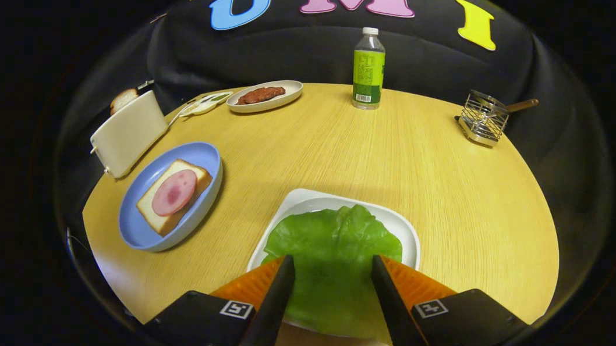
<question>Is the bottle @ [368, 70] less than 20 inches away from where the picture was taken?</question>
<answer>Yep</answer>
<question>Say the depth of the table @ [424, 168]. (in inches)</question>
<answer>9.0 inches</answer>
<question>Let me know the depth of the meat patty @ [260, 95]. (in inches)</question>
<answer>17.9 inches</answer>
<question>Depth of the smaller tray @ [206, 106] from the viewer? (in inches)</question>
<answer>19.2 inches</answer>
<question>What distance is the leafy greens @ [333, 264] from the camera at? (in inches)</question>
<answer>5.1 inches</answer>
